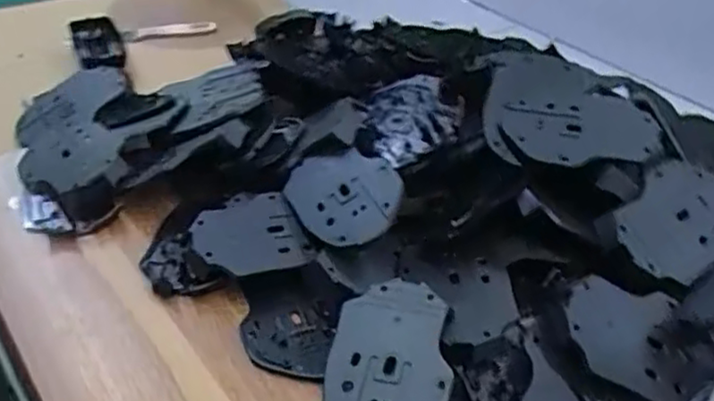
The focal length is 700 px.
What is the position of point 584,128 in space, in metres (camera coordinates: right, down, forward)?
(0.171, -0.054, 0.530)

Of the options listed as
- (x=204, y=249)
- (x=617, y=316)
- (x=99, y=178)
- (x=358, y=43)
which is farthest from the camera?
(x=358, y=43)

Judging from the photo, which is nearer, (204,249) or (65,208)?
(204,249)

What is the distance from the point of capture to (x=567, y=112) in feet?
1.78

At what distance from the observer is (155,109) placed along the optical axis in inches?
25.33

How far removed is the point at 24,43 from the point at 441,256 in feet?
1.97

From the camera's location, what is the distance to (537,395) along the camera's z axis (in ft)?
1.35

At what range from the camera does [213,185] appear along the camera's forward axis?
57.1cm

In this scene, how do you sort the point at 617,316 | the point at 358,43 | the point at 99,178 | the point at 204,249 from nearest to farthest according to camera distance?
the point at 617,316 < the point at 204,249 < the point at 99,178 < the point at 358,43

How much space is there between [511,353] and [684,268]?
13.7cm

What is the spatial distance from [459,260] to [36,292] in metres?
0.30

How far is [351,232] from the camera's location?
19.52 inches

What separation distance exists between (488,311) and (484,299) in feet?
0.04

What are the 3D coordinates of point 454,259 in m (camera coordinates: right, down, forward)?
(0.071, 0.042, 0.511)

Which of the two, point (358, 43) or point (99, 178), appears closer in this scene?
point (99, 178)

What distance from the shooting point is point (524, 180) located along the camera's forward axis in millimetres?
523

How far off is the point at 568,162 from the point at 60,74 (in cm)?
54.3

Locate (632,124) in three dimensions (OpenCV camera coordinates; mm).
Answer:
(206, -57, 528)

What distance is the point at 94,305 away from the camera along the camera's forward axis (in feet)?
1.57

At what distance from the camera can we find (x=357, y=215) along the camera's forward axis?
502mm

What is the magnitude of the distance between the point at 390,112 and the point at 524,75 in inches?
4.40

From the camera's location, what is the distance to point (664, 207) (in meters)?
0.50

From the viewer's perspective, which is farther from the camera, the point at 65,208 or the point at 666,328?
the point at 65,208
